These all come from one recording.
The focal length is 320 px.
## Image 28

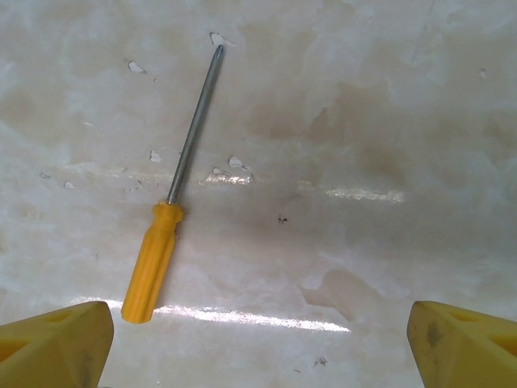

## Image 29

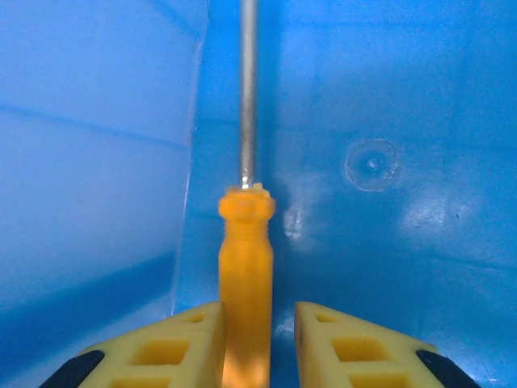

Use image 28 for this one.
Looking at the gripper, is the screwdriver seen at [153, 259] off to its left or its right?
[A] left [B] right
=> A
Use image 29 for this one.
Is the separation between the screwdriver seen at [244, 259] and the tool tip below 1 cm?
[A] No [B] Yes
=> A
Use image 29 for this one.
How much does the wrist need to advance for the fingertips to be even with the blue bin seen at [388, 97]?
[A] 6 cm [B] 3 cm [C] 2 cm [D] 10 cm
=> B
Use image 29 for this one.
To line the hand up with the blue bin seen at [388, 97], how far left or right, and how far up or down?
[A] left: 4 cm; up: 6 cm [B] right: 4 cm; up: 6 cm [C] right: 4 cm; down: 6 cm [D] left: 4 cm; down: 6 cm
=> B
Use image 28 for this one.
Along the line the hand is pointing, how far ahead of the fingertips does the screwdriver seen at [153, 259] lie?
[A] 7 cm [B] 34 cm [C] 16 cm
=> A
